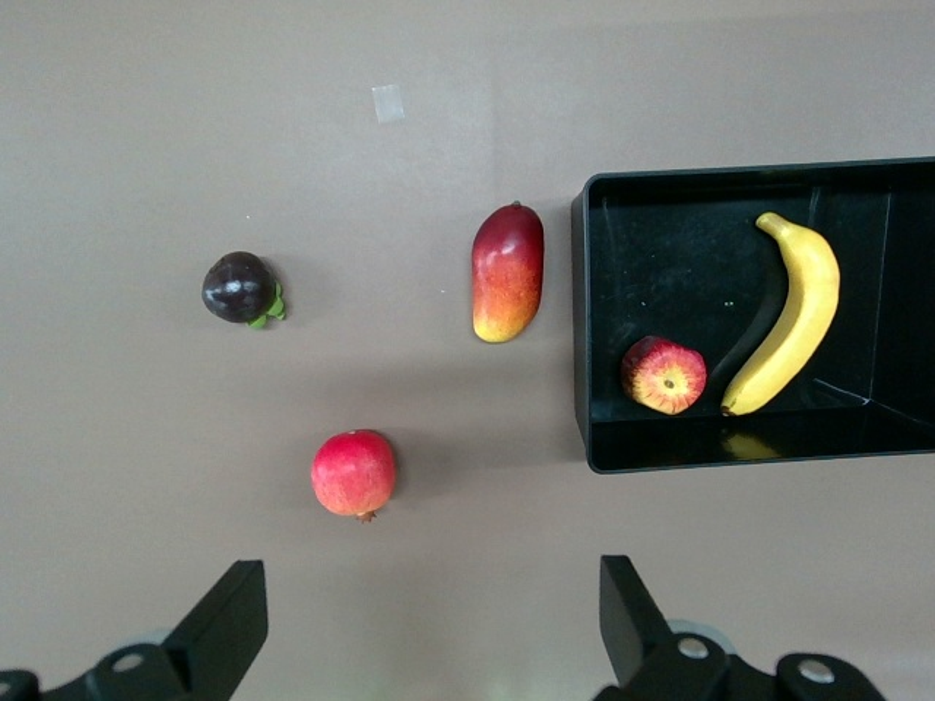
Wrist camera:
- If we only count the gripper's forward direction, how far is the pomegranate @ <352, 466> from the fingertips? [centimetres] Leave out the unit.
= 33.5
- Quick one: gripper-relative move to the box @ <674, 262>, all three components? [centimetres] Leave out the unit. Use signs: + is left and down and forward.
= -20.1, -11.9, 38.4
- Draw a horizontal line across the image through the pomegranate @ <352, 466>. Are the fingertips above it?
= no
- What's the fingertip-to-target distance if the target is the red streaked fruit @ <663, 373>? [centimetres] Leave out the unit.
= 37.5
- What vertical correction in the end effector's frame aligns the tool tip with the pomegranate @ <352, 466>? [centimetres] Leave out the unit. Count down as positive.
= 6.5
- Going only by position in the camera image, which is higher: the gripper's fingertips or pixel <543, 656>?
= the gripper's fingertips
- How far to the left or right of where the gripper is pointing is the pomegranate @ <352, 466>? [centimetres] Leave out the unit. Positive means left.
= 9.6
